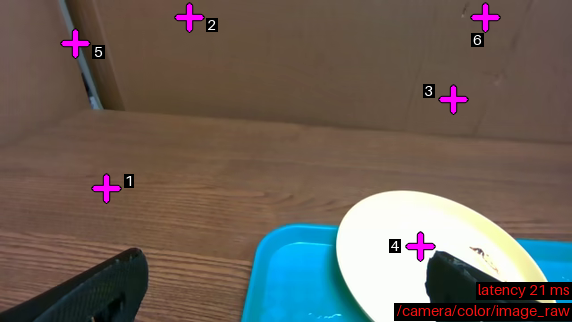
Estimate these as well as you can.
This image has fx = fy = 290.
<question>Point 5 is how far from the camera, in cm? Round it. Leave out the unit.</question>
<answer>64</answer>
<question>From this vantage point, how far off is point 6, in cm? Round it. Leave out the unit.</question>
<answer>48</answer>
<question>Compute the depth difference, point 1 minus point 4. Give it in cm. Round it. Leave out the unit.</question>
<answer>9</answer>
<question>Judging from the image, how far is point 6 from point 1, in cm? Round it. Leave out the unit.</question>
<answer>65</answer>
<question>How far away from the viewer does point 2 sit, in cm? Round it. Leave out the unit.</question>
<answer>57</answer>
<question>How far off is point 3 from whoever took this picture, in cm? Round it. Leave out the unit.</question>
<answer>56</answer>
